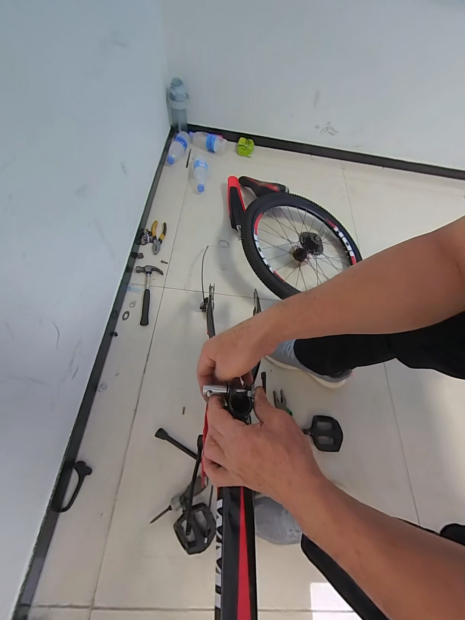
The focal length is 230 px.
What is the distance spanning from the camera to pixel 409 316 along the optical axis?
26.3 centimetres

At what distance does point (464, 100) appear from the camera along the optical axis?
3.489 feet

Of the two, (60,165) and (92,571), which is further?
(60,165)

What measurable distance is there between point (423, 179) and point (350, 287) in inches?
58.03

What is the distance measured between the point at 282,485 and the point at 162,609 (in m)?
0.59

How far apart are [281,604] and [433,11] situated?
1761mm

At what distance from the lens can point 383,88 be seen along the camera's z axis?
1.07 m

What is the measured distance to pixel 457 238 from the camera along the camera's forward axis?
22.4 centimetres

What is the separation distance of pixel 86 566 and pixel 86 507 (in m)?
0.11

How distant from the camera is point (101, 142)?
114.7 cm

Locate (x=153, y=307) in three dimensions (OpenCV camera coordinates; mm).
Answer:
(-274, -9, 812)

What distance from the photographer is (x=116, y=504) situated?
0.57 meters

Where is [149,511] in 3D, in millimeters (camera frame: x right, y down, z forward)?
(-204, 497, 579)

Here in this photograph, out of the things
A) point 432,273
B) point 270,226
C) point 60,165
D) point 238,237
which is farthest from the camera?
point 60,165

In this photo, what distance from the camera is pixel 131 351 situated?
733 mm

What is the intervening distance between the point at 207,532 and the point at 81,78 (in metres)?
1.74

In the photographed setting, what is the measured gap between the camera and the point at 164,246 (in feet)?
2.98

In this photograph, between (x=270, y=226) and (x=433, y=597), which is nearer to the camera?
(x=433, y=597)

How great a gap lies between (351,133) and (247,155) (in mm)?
544

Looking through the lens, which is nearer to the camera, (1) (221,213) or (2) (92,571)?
(2) (92,571)

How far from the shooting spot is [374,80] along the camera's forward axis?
1.03 meters

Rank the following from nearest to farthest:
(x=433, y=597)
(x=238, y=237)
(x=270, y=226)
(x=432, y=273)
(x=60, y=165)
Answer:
(x=433, y=597)
(x=432, y=273)
(x=270, y=226)
(x=238, y=237)
(x=60, y=165)

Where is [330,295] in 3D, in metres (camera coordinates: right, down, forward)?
(0.117, -0.017, 0.280)
